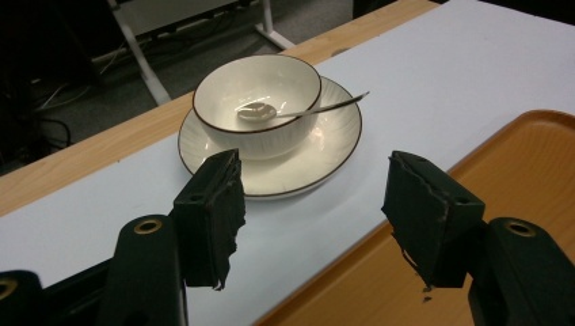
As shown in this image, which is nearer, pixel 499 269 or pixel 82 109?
pixel 499 269

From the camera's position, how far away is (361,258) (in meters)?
0.22

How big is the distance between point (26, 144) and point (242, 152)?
1469mm

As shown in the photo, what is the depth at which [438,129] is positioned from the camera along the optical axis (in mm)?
308

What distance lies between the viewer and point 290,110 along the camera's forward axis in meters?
0.30

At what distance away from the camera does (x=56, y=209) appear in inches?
11.27

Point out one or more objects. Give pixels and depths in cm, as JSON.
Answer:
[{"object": "white saucer", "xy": [326, 146], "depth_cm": 29.7}, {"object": "metal spoon", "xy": [256, 112], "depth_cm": 29.8}]

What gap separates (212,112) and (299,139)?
0.09 meters

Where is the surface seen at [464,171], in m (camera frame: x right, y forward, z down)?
(0.158, 0.262, 0.008)

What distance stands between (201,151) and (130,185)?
8.3 cm

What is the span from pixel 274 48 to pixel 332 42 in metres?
1.38

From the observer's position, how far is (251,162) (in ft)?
0.94

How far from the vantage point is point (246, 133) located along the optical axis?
22.5 centimetres

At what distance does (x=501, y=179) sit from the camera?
25.6cm

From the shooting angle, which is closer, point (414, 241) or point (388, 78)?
point (414, 241)

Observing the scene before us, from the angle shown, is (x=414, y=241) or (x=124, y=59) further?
(x=124, y=59)

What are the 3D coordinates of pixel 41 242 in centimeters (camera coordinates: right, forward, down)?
(-22.2, 26.3, 7.1)

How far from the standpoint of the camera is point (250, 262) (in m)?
0.23
